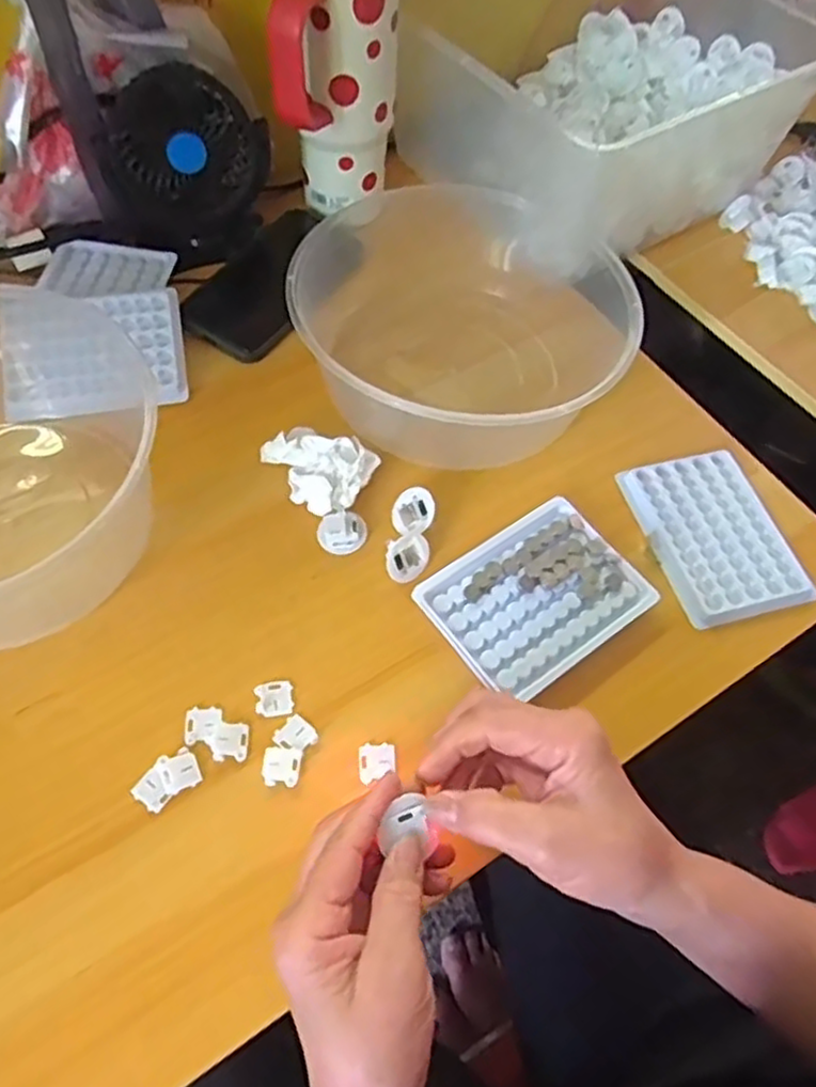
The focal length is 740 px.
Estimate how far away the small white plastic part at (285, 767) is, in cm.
40.8
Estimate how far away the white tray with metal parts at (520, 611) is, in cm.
47.0
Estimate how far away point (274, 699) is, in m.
0.427
